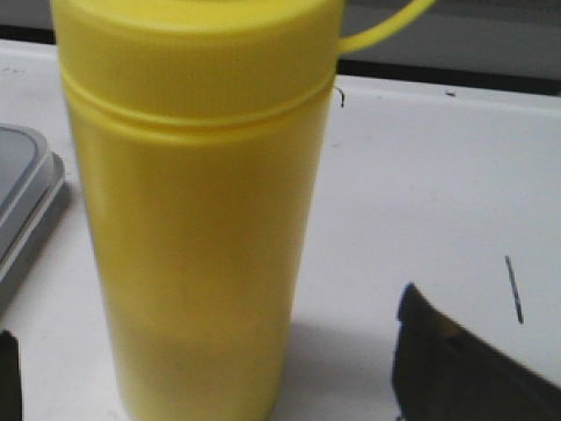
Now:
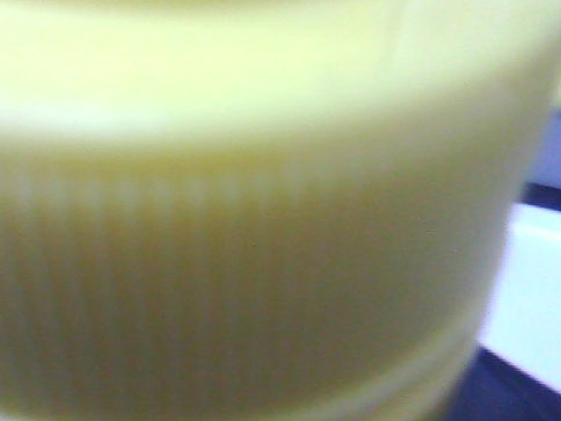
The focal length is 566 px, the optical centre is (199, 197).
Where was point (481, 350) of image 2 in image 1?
on the gripper
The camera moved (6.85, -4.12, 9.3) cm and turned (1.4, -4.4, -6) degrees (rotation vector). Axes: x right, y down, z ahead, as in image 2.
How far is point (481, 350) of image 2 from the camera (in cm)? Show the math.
Match in image 1: it moves with the camera, so can't triangulate
Depth ≈ 9.7 cm
